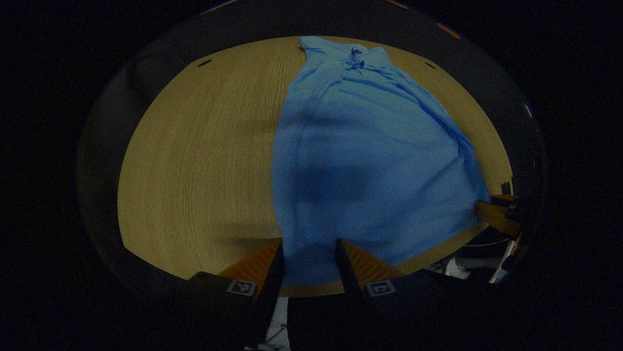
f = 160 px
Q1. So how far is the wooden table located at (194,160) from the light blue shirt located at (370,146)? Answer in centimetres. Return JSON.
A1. {"estimate_cm": 21.7}

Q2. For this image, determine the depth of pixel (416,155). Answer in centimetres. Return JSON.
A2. {"estimate_cm": 15.8}

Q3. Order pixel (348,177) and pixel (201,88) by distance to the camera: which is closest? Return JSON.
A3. {"estimate": "pixel (348,177)"}

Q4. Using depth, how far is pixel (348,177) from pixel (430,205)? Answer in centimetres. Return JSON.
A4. {"estimate_cm": 10.6}

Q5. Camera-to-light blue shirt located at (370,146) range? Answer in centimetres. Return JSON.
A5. {"estimate_cm": 16.1}

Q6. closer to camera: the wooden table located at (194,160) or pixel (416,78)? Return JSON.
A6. {"estimate": "wooden table located at (194,160)"}

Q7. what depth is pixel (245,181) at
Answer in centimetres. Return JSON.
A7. {"estimate_cm": 15.3}

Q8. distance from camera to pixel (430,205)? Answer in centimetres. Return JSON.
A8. {"estimate_cm": 13.8}

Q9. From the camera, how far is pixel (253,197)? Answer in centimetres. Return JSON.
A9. {"estimate_cm": 14.8}

